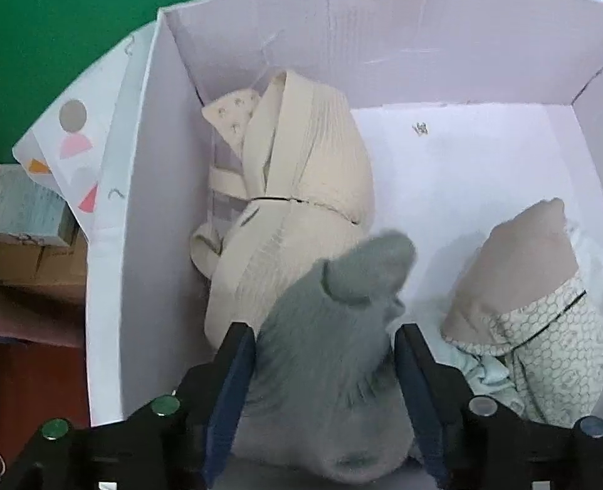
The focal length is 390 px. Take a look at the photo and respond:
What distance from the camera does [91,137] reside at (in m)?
0.323

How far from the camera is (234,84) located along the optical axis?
0.759 feet

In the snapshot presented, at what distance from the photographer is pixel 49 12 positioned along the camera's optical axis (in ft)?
0.956

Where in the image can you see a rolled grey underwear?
(329,360)

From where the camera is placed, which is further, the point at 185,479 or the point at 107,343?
the point at 107,343

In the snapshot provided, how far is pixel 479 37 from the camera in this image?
0.649ft

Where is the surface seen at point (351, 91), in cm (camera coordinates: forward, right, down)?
(24.9, 3.3, -10.5)

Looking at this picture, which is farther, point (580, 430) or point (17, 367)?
point (17, 367)

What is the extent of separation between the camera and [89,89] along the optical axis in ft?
1.015

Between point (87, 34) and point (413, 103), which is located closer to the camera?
point (413, 103)

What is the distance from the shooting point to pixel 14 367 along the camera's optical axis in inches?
28.42

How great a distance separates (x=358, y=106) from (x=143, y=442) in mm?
253

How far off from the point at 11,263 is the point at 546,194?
728 mm

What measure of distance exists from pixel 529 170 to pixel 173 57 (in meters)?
0.255

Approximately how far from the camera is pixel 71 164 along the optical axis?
328mm

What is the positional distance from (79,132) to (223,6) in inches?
8.99

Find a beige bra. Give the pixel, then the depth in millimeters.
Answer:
(298, 185), 159 millimeters

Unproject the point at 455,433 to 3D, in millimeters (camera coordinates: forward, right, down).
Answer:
(74, 34, 43)

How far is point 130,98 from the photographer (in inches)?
10.94
